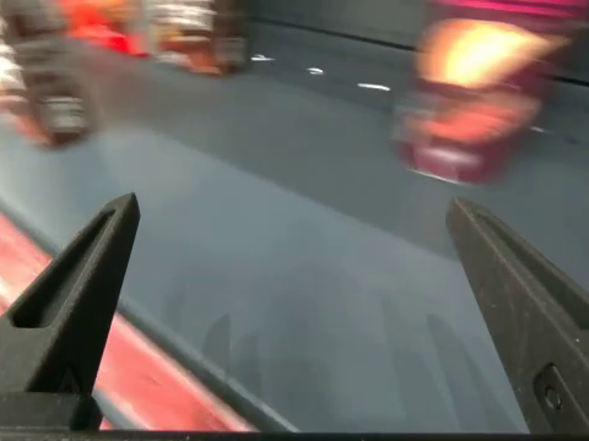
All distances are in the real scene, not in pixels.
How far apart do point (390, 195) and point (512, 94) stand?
102 mm

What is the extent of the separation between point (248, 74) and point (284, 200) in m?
0.236

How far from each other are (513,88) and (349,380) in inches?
8.41

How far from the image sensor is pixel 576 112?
14.06 inches

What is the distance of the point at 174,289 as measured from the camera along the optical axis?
0.778 ft

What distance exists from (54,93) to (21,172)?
0.231 ft

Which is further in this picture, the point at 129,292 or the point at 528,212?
the point at 528,212

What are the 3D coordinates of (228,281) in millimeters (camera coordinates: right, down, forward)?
(-41, 37, 244)

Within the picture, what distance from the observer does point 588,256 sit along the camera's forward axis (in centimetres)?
27.5

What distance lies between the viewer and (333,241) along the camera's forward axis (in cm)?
27.3

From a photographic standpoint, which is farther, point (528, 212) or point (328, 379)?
point (528, 212)

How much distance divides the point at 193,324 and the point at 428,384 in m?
0.127

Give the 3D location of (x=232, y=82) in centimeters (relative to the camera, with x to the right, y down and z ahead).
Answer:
(-7.1, -15.8, 45.2)

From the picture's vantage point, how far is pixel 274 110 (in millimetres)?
404

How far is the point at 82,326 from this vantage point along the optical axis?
8.1 centimetres

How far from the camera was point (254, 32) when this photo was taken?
18.15 inches

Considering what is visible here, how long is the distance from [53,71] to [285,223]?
0.219m

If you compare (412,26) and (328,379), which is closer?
(328,379)

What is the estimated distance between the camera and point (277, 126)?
38.0 cm

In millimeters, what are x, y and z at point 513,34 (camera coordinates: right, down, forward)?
(131, -112, 249)

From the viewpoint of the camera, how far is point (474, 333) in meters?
0.227

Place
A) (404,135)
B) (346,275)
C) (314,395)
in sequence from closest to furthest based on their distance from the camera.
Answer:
(314,395)
(346,275)
(404,135)

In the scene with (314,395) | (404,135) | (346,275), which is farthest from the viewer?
(404,135)
